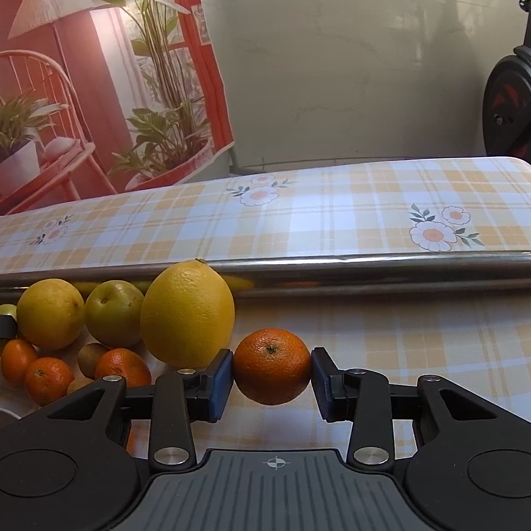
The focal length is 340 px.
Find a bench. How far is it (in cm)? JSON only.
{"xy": [470, 346], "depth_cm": 18.1}
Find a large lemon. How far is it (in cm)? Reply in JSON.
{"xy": [188, 314], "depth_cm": 17.7}
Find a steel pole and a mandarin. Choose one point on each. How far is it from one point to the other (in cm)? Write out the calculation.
Steel pole: at (402, 268), depth ≈ 20.2 cm
Mandarin: at (272, 365), depth ≈ 12.8 cm
Difference in the image plane ≈ 9.0 cm
Depth difference = 20.2 − 12.8 = 7.4 cm
Straight-line distance = √(difference in the image plane² + depth difference²) = √(9.0² + 7.4²) = 11.7 cm
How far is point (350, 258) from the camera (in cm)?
21.1
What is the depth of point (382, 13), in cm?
87.1
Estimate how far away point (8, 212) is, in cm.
60.5
